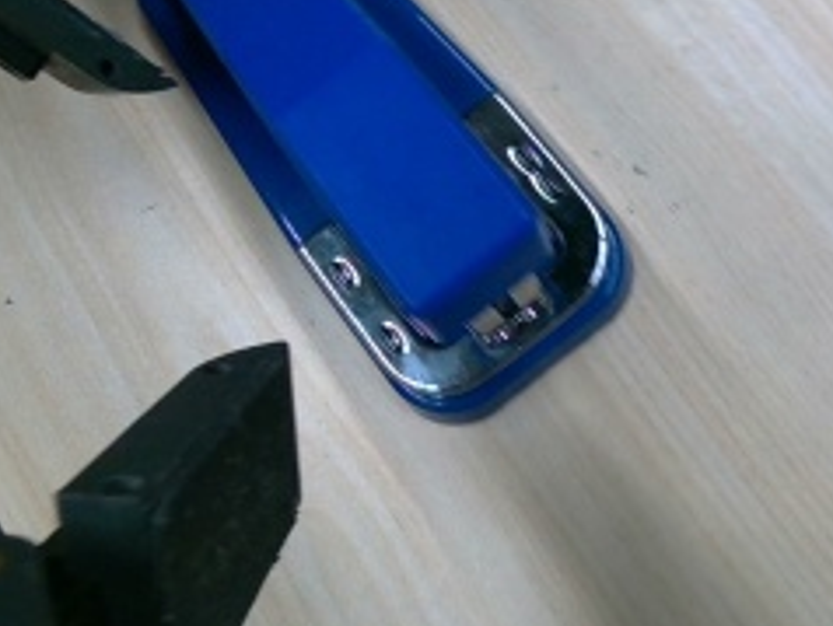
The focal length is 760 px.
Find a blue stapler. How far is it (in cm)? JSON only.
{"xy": [453, 232], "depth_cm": 10.8}
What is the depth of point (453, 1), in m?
0.179
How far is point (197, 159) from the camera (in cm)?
18.1
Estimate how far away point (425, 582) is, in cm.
16.0
